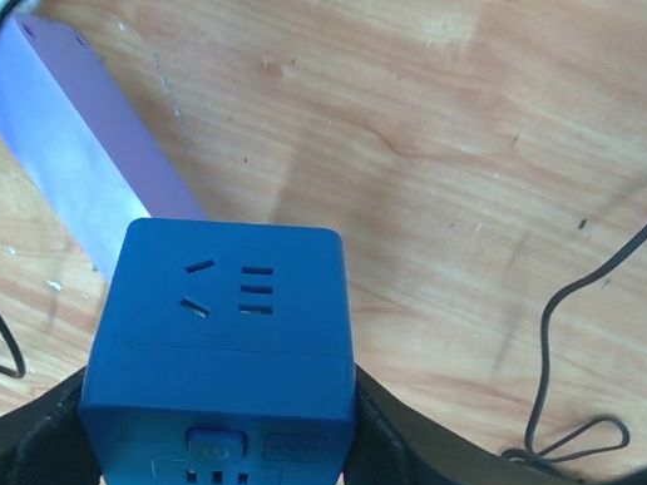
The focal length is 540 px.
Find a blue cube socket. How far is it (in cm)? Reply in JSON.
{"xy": [216, 410], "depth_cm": 10.9}
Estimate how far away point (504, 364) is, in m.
0.235
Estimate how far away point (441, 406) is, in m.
0.246
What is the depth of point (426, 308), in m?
0.233
